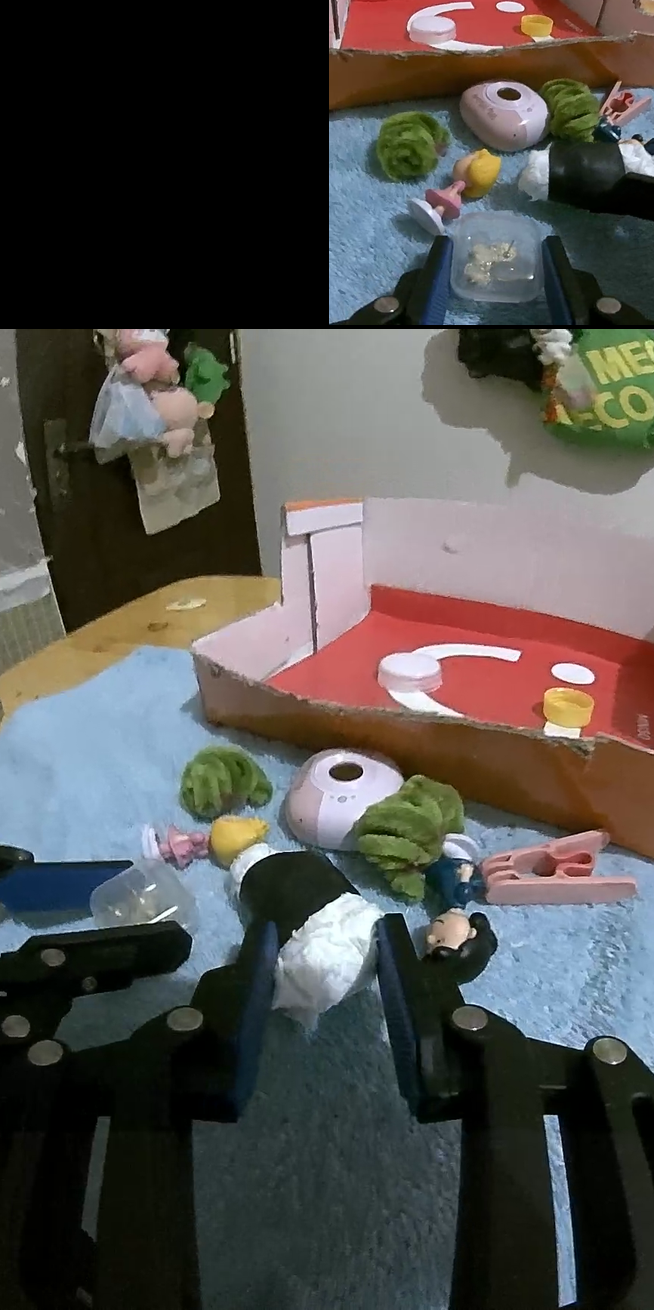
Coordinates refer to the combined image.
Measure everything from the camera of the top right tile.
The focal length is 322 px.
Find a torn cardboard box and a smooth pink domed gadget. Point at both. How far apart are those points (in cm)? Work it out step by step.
Torn cardboard box: pixel (474, 73), depth ≈ 18.3 cm
Smooth pink domed gadget: pixel (505, 113), depth ≈ 16.6 cm
Offset in the image plane ≈ 3.2 cm
Depth offset = 18.3 − 16.6 = 1.7 cm
Straight-line distance = √(offset in the image plane² + depth offset²) = √(3.2² + 1.7²) = 3.6 cm
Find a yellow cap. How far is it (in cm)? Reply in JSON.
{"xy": [537, 25], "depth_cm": 28.1}
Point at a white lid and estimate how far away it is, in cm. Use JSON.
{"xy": [430, 29], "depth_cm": 24.6}
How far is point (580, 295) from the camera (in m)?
0.084
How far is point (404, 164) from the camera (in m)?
0.149
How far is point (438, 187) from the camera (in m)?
0.155
